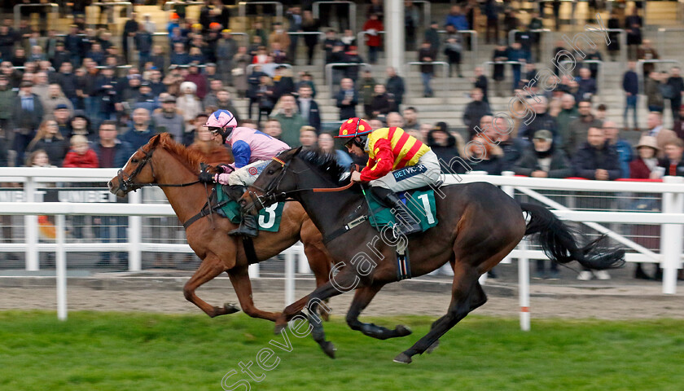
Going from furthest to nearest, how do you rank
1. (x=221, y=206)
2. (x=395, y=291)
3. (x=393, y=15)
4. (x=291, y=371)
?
(x=393, y=15) → (x=395, y=291) → (x=221, y=206) → (x=291, y=371)

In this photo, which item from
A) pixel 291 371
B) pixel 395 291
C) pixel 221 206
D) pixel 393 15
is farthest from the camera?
pixel 393 15

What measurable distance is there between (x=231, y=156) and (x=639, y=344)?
4010mm

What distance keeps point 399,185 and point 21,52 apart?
14399 millimetres

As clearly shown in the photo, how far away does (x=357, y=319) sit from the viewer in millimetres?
10828

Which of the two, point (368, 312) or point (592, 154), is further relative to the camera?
point (592, 154)

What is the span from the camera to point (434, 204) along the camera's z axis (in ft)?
36.5

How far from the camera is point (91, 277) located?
1473cm

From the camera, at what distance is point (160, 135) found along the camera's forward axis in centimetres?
1273

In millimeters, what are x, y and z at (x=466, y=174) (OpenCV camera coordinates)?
(1074, -178, 14437)

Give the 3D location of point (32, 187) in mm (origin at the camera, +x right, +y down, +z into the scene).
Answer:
(-2819, -70, 15289)

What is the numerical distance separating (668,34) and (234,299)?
14.8 m

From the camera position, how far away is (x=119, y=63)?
2291cm

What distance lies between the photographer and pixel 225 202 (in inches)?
485

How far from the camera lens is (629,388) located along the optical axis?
940 centimetres

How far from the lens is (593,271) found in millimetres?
14148

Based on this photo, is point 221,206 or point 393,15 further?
point 393,15

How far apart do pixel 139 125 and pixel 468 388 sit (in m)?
8.37

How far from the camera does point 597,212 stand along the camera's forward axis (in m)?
13.5

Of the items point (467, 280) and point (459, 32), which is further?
point (459, 32)

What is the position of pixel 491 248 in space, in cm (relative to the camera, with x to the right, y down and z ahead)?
(99, 35, 1110)

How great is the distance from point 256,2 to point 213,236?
51.7 ft

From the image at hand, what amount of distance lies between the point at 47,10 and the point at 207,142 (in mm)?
15044
